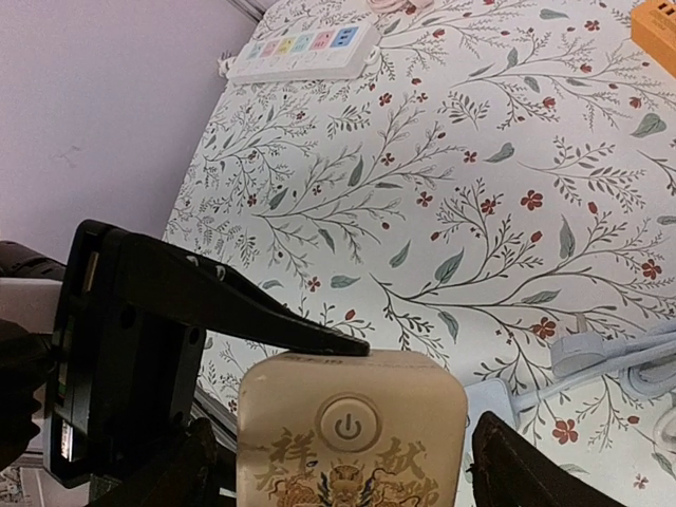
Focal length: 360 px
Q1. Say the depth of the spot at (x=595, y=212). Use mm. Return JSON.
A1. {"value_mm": 213}

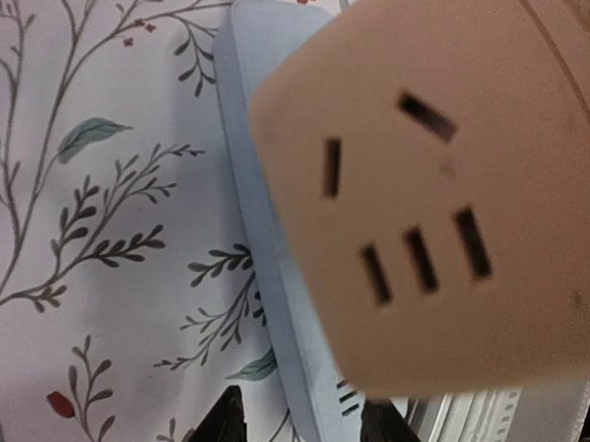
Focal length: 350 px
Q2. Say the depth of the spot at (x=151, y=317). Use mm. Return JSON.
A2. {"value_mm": 109}

